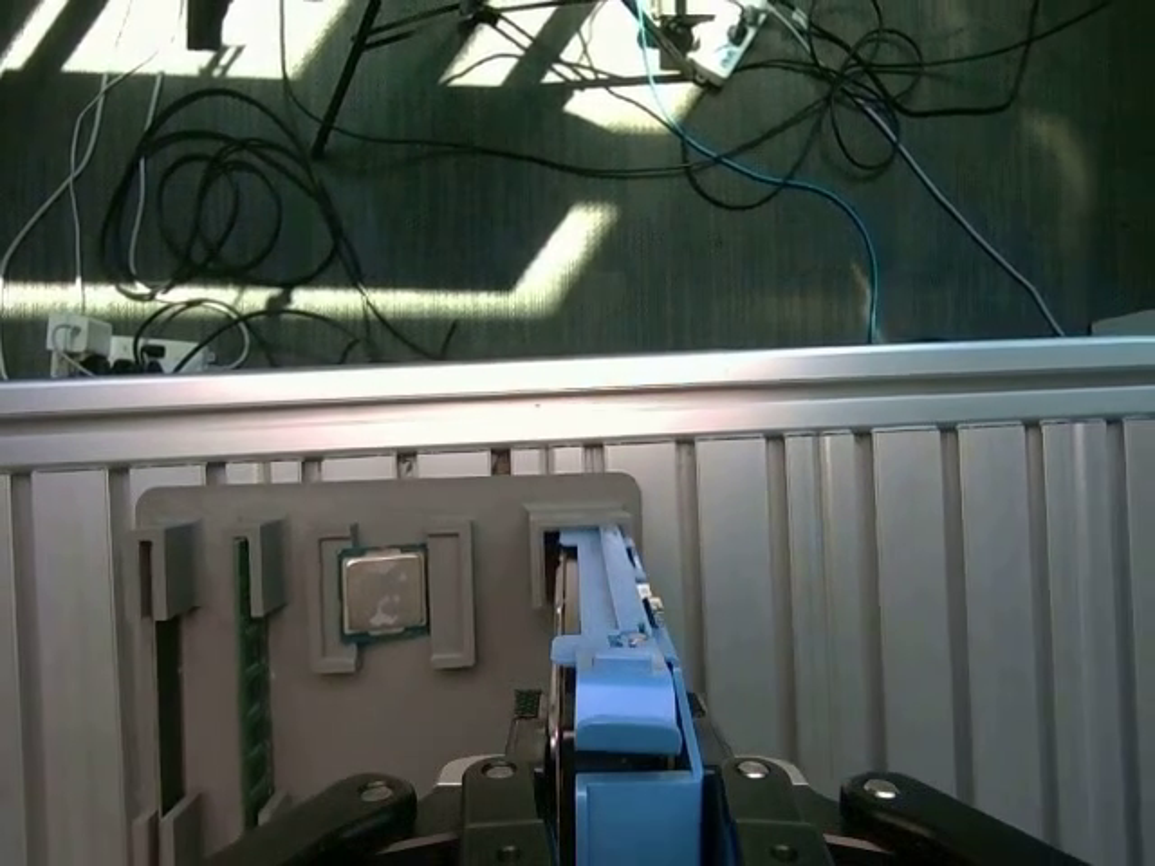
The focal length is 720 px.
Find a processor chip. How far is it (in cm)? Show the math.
Location: (381, 592)
Opposite edges: (382, 550), (385, 636)
Size in pixels = √((385 - 382)² + (636 - 550)²) = 86 px
Actual size ≈ 3.4 cm
Distance = focal length × actual size / size in pixels = 720 × 3.4 / 86 = 28.5 cm
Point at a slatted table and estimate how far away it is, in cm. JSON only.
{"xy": [903, 596], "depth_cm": 31.6}
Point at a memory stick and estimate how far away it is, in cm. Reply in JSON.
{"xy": [255, 686], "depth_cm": 27.9}
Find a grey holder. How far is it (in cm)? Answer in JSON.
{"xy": [360, 516], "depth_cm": 28.7}
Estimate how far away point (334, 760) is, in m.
0.280
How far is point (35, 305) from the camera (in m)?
1.105
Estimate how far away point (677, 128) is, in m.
1.161
